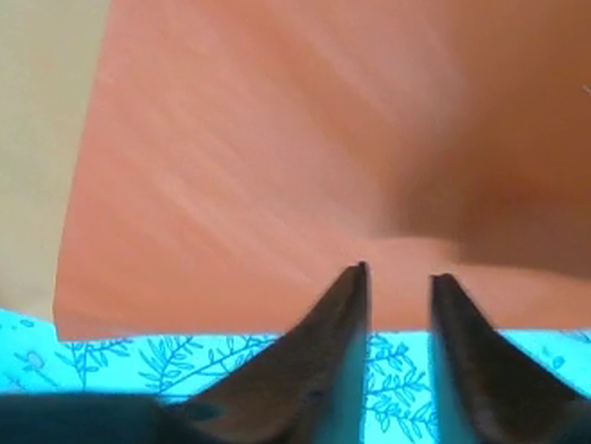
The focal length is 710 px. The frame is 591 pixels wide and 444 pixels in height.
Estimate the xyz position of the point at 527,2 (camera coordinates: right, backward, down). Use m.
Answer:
(0.046, -0.135, -0.044)

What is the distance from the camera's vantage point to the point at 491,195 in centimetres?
16.0

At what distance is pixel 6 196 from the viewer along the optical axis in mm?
258

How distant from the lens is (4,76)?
0.745 feet

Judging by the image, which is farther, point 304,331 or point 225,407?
point 304,331

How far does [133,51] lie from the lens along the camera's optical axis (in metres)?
0.196

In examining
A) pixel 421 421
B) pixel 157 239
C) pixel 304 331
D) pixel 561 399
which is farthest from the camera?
pixel 157 239

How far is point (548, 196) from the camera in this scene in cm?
15.3

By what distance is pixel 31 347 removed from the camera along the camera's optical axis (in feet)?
0.982

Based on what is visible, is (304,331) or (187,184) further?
(187,184)

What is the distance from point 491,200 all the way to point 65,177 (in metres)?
0.140

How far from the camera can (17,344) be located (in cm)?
30.5

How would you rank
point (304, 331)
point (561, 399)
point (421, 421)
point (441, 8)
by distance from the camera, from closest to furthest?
point (561, 399) → point (304, 331) → point (441, 8) → point (421, 421)

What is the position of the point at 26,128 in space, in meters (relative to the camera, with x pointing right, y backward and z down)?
(-0.083, -0.234, -0.029)

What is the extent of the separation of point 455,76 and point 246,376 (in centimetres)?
8.8

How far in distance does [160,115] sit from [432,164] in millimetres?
80

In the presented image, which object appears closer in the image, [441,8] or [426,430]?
[441,8]

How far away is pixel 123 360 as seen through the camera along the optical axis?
27.1cm

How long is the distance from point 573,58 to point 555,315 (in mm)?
65

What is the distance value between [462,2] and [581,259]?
0.211ft

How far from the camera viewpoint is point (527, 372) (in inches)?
3.47

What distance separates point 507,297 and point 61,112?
0.141 metres

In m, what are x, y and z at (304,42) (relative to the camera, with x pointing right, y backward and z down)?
(0.002, -0.167, -0.042)
